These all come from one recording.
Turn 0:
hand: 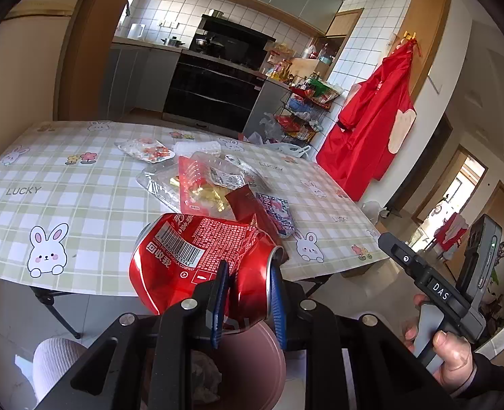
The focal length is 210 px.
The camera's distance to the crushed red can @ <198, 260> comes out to 13.2 centimeters.
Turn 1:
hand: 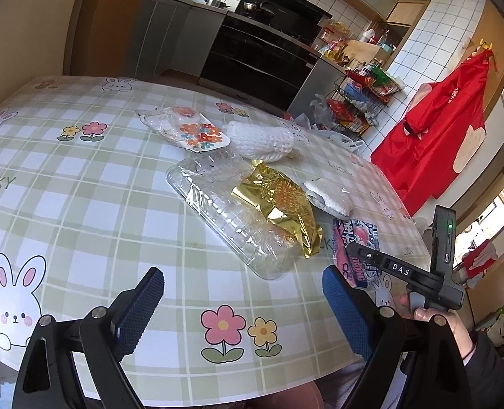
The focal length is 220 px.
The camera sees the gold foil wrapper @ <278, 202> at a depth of 23.3 centimeters.
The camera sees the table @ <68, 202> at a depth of 16.6 centimeters.
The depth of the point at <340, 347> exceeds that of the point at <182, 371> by 7.2 centimeters.
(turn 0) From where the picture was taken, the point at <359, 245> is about 53.0 centimeters away.
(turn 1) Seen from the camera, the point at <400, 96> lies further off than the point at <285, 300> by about 94.7 centimeters.
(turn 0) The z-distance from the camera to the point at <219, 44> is 169.6 centimeters.
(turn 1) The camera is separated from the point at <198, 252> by 20.8 centimeters.
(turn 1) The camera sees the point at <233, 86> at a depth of 184.4 centimeters.
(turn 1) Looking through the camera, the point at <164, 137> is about 27.4 centimeters away.
